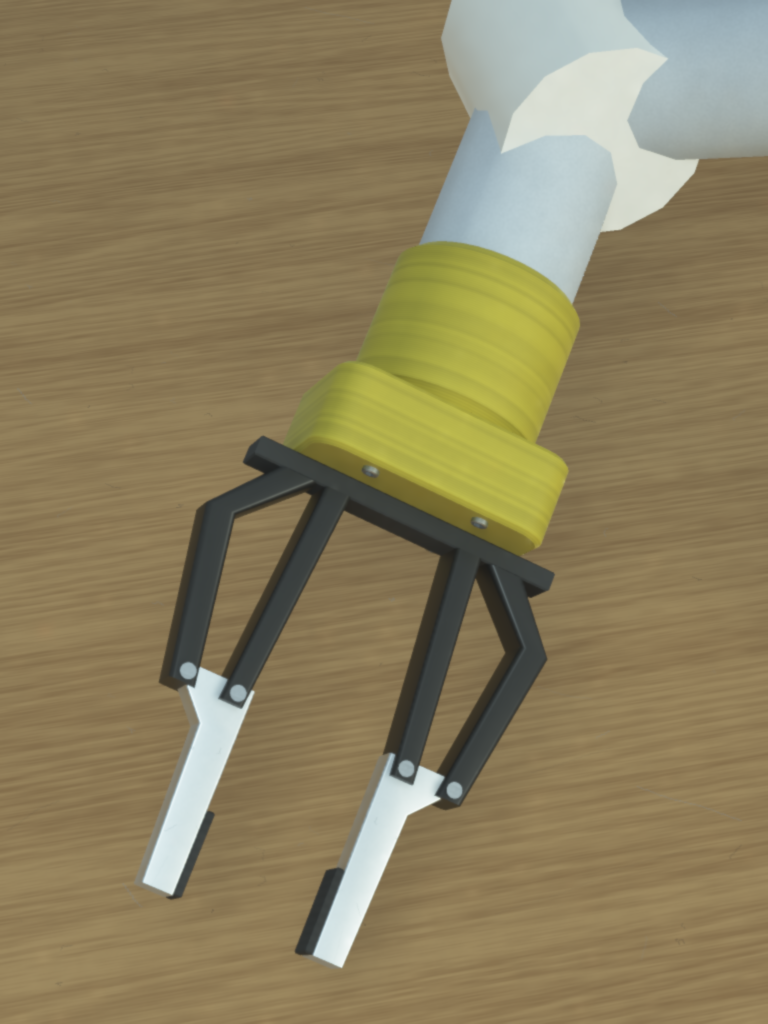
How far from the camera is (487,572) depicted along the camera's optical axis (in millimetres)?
742

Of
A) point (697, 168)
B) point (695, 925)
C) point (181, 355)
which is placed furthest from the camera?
point (697, 168)

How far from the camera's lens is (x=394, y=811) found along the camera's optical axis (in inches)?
28.35

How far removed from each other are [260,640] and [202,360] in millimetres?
356

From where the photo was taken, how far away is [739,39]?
0.736 metres

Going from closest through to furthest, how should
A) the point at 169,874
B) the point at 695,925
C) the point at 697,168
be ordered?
1. the point at 169,874
2. the point at 695,925
3. the point at 697,168

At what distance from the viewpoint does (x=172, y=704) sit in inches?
35.63

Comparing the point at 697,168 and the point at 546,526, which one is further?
the point at 697,168

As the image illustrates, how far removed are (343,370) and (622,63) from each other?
12.0 centimetres

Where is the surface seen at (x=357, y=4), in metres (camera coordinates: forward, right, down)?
(1.275, -0.013, -0.247)

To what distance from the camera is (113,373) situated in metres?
1.048

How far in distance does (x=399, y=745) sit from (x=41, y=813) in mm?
189

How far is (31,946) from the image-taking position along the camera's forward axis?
0.822m

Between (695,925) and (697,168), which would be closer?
(695,925)

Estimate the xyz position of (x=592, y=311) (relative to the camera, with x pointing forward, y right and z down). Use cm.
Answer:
(108.3, 8.6, -8.3)

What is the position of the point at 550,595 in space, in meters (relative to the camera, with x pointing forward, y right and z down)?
(0.950, 0.060, 0.030)

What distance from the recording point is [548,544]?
0.971 metres

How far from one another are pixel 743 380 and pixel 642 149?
298mm

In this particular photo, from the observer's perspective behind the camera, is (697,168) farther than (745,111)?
Yes

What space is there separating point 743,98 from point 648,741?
0.819 feet

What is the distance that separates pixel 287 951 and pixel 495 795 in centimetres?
9.6

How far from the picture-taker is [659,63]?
0.745 meters

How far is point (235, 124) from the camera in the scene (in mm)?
1191
